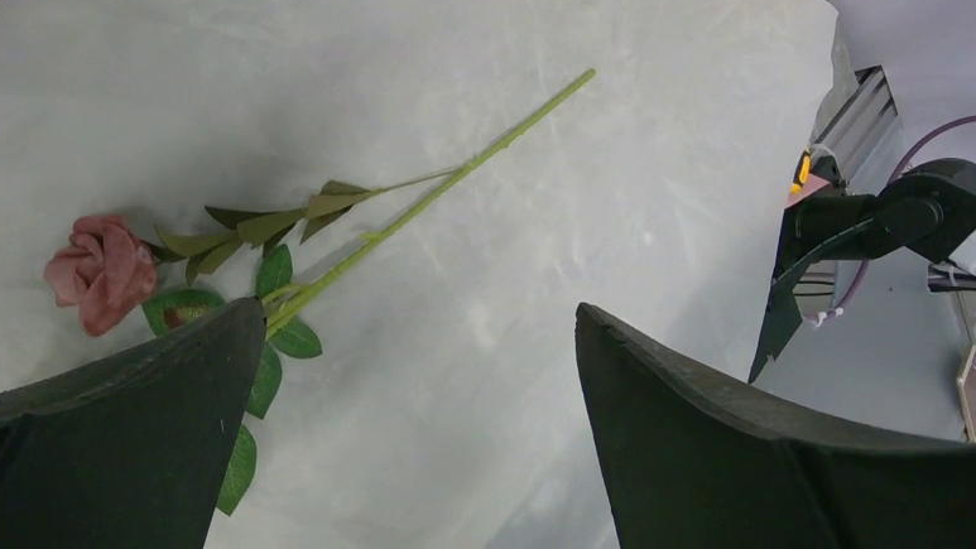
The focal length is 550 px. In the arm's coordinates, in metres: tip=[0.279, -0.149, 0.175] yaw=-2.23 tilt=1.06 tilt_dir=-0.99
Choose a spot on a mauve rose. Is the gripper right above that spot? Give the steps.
Mauve rose: at (100, 274)
Going straight down, the gripper lands at: (281, 303)
Gap right in the image ≈ -0.080 m
Gap up in the image ≈ 0.012 m
Image right, in the arm's axes = (cos(yaw), sin(yaw)) = (cos(-2.23), sin(-2.23)) = (-0.612, -0.790)
Image up, in the arm's axes = (-sin(yaw), cos(yaw)) = (0.790, -0.612)
Move = gap right · image right + gap up · image up = -0.080 · (-0.612, -0.790) + 0.012 · (0.790, -0.612) = (0.058, 0.056) m
Goal = tip + move = (0.279, -0.149) + (0.058, 0.056) = (0.337, -0.093) m
Length of the move = √(0.058² + 0.056²) = 0.081 m
Lined up (within 0.02 m)? 0.081 ≥ 0.02, so no
